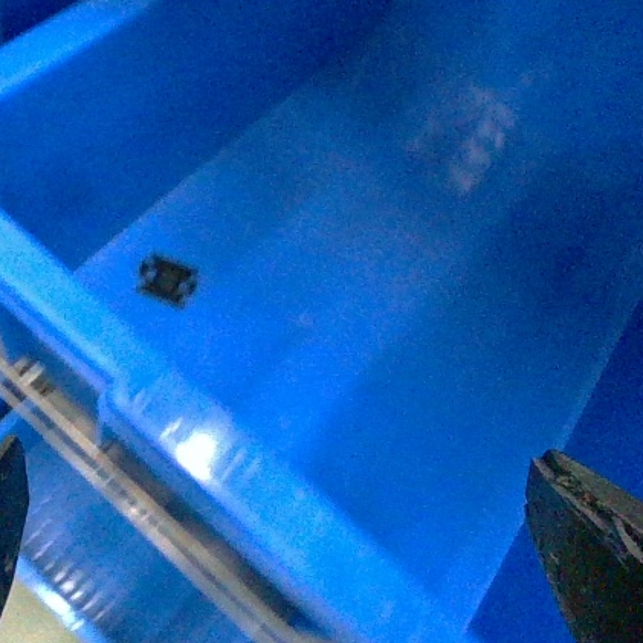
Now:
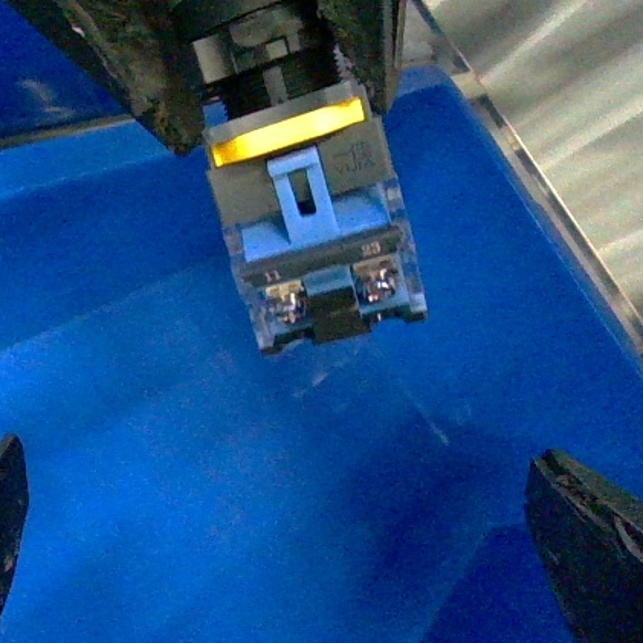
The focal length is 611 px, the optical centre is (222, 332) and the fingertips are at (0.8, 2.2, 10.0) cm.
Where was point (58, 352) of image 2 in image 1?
[222, 178]
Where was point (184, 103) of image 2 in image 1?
out of view
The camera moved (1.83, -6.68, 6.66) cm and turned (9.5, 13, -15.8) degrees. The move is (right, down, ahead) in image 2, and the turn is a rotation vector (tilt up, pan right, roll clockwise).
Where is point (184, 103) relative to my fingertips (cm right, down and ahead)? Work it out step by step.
Same point in image 1: out of view, so can't triangulate
Estimated depth ≈ 11.1 cm
Right of the camera = (x − centre x) × depth ÷ focal length = (184 − 222) × 11.1 ÷ 611 = -0.7 cm
Down from the camera = (y − centre y) × depth ÷ focal length = (103 − 332) × 11.1 ÷ 611 = -4.2 cm
Offset = (right, down, depth) − fingertips = (-0.7, -4.2, 11.1) − (0.8, 2.2, 10.0) = (-1.5, -6.4, 1.1) cm
Is that point where the fingertips would close? no
